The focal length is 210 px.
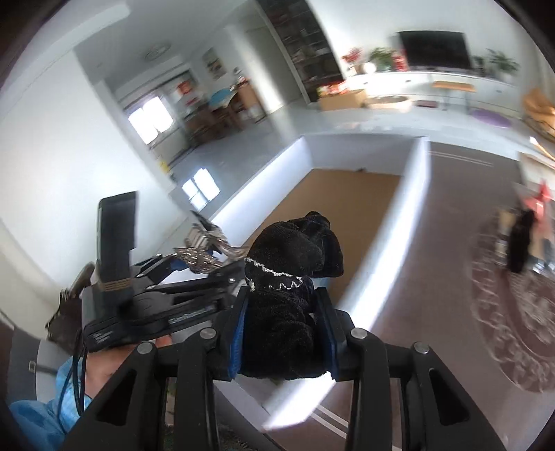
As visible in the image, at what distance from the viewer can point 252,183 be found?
41.0cm

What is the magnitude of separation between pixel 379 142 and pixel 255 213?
28.4 cm

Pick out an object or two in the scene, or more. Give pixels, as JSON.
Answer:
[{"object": "patterned rug", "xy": [513, 312]}]

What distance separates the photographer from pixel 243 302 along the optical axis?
0.343 feet

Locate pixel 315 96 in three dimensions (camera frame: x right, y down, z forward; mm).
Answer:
(543, -2230, 2786)

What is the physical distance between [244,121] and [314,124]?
1986mm

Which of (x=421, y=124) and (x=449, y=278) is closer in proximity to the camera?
(x=449, y=278)

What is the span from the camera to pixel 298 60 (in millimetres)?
2431

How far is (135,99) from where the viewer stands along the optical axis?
3056mm

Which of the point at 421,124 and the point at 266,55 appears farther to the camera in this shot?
the point at 266,55

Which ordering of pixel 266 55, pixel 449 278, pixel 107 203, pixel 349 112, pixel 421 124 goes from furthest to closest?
pixel 266 55 > pixel 349 112 > pixel 421 124 > pixel 449 278 > pixel 107 203

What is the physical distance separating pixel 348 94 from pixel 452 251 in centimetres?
267.7

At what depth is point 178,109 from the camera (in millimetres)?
3843

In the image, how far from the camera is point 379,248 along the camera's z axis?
19.4 cm

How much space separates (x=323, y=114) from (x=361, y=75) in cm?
80.4

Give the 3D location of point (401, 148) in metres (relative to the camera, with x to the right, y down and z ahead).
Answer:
(0.223, -0.167, 0.324)

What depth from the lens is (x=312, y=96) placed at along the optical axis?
110.97 inches

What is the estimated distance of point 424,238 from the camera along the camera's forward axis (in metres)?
0.28
